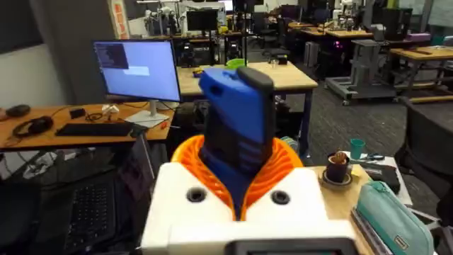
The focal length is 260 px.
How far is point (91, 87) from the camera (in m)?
3.314
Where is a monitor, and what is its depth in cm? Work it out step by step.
Location: (138, 71)
Edge pixels: (137, 40), (137, 97)
Size in the image = 97 − 40 = 57 px
True size ≈ 37.0 cm
Distance from the camera = focal length × true size ÷ size in the image = 260 × 37.0 ÷ 57 = 168.8 cm
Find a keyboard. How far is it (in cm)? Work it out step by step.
Location: (93, 130)
Edge pixels: (57, 130), (131, 129)
Size in the image = √((131 − 57)² + (130 − 129)²) = 74 px
True size ≈ 45.4 cm
Distance from the camera = focal length × true size ÷ size in the image = 260 × 45.4 ÷ 74 = 159.5 cm
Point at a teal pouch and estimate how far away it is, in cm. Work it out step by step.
Location: (393, 212)
Edge pixels: (379, 236), (408, 209)
Size in the image = √((408 − 379)² + (236 − 209)²) = 40 px
True size ≈ 10.4 cm
Distance from the camera = focal length × true size ÷ size in the image = 260 × 10.4 ÷ 40 = 67.6 cm
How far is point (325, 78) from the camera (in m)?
4.461
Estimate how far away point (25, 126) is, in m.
1.642
